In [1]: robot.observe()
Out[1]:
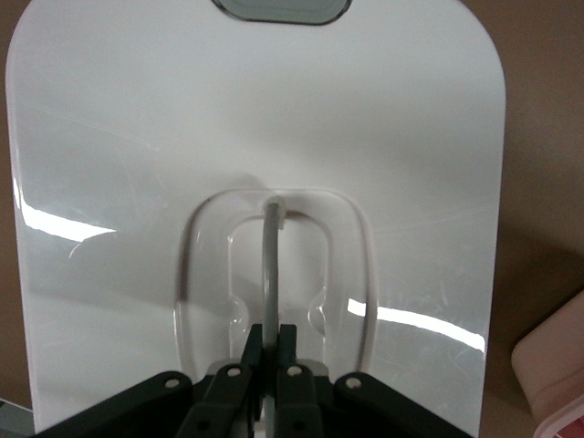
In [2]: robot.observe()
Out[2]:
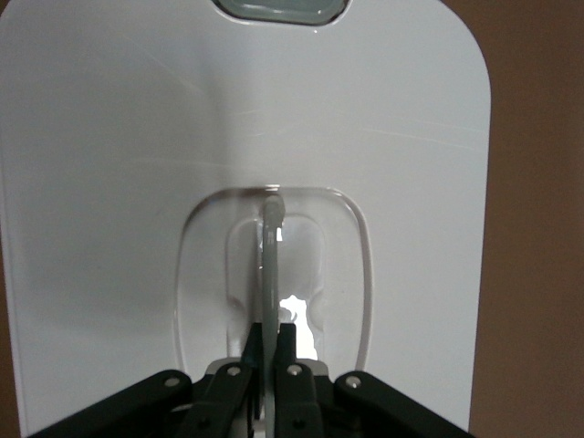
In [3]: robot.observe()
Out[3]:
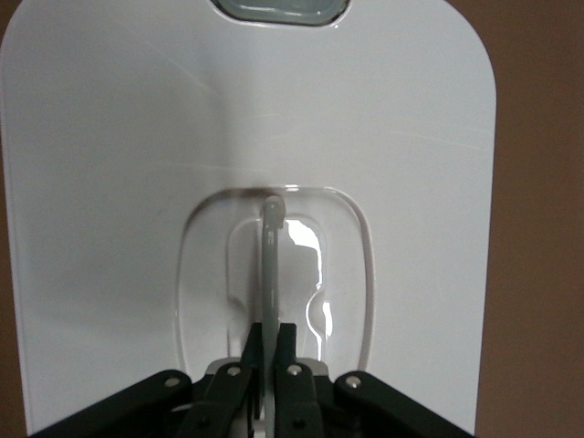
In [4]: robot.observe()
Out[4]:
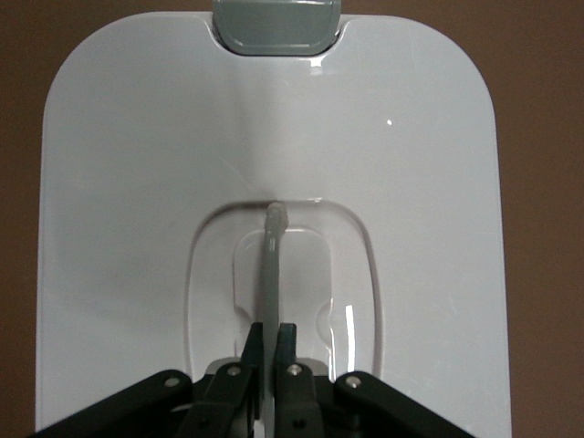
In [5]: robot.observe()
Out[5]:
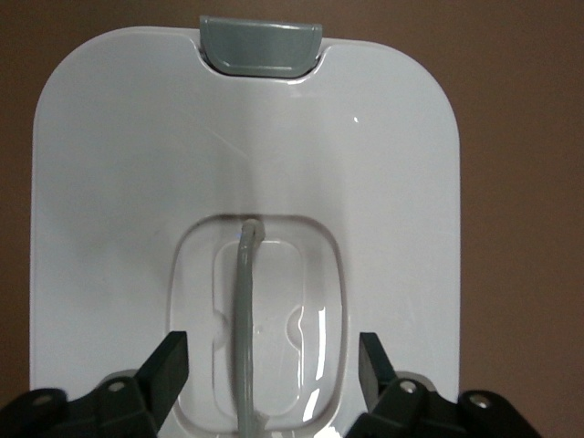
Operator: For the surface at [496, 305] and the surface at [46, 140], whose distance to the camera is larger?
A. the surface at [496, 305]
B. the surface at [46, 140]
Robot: A
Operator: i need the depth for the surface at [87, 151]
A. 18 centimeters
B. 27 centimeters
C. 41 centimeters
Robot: A
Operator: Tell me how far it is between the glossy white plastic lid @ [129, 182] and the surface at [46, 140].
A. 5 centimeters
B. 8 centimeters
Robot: A
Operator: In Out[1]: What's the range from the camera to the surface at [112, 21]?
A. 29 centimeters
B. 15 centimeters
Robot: B
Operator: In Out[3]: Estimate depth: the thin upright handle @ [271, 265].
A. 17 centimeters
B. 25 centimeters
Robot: A
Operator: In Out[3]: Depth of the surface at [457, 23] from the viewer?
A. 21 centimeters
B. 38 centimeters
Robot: A
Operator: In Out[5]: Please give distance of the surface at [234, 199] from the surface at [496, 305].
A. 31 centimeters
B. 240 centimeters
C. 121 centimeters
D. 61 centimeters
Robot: A
